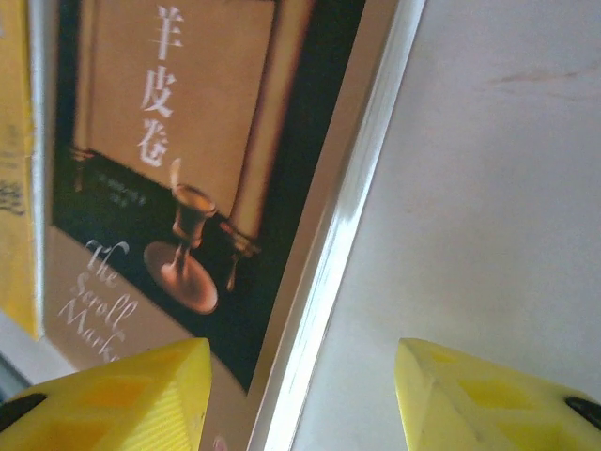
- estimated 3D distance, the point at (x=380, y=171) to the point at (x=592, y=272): 5.0 centimeters
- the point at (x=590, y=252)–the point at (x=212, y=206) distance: 9.3 centimeters
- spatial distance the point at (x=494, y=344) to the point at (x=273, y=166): 6.9 centimeters
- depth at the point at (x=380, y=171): 9.5 centimeters
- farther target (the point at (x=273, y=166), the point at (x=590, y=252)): The point at (x=273, y=166)
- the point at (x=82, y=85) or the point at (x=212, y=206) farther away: The point at (x=82, y=85)
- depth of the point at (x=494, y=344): 8.7 centimeters
